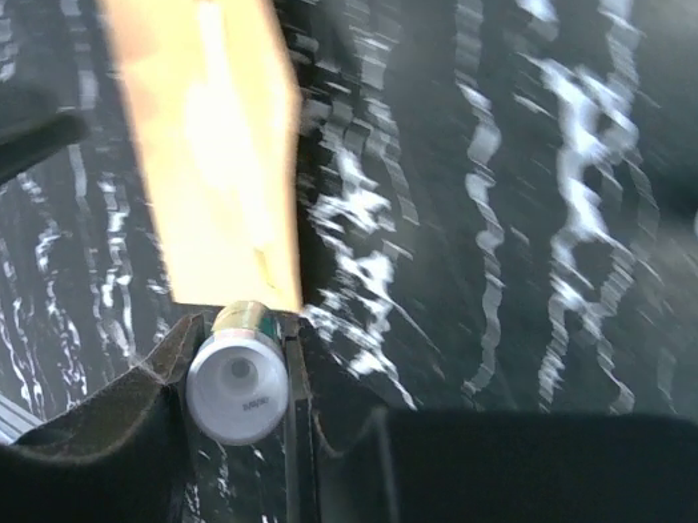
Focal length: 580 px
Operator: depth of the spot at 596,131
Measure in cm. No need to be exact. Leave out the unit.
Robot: 21
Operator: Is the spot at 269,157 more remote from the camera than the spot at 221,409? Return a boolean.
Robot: true
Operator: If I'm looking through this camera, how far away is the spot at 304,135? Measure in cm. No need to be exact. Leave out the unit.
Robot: 29
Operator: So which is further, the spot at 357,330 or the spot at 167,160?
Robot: spot at 167,160
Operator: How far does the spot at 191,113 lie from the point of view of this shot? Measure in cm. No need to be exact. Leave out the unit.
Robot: 33
